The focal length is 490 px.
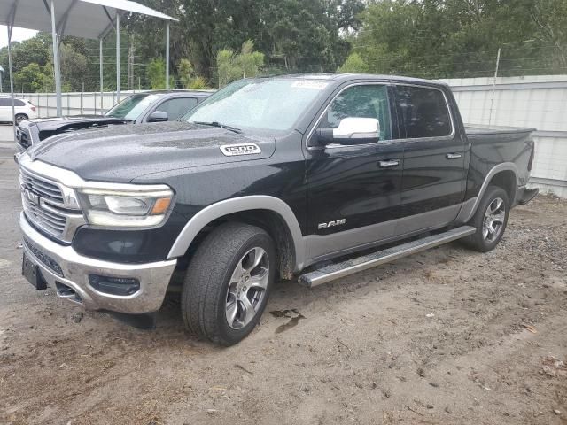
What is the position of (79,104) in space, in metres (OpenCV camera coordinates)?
(-9.57, -5.05, 23.09)

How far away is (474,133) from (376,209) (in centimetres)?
191

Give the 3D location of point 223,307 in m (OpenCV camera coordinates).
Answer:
(-0.39, 0.61, 3.18)

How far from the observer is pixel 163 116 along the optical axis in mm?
6484

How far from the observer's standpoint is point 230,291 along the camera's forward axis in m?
3.30

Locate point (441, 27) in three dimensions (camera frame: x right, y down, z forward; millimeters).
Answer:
(7349, -8584, 22891)

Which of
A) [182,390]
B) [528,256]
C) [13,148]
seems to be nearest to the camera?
[182,390]

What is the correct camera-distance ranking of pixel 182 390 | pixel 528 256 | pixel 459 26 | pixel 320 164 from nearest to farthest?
pixel 182 390 → pixel 320 164 → pixel 528 256 → pixel 459 26

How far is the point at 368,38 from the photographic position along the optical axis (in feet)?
90.9

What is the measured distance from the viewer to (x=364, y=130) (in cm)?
359

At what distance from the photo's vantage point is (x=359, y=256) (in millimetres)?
4566

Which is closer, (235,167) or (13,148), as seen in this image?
(235,167)

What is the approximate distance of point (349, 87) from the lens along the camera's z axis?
4.08m

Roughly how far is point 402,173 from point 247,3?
1306 inches

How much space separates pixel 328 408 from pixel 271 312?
1.30 m

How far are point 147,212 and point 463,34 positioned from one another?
70.8 ft

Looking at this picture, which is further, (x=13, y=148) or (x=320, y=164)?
(x=13, y=148)

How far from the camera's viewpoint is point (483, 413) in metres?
2.81

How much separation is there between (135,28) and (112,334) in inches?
1387

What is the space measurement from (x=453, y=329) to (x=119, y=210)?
2660 mm

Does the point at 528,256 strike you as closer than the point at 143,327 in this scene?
No

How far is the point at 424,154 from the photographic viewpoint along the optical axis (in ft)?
15.2

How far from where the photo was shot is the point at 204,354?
328 centimetres
